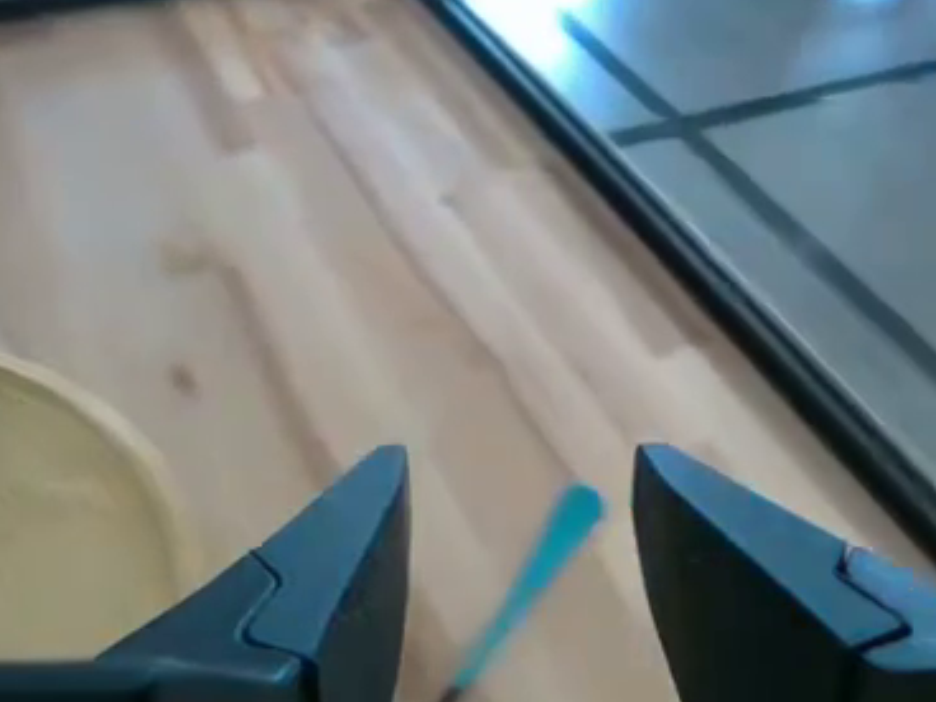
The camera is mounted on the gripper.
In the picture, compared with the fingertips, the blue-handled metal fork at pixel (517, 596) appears lower.
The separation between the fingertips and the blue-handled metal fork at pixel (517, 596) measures 25.5 centimetres.
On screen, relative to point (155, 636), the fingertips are higher.
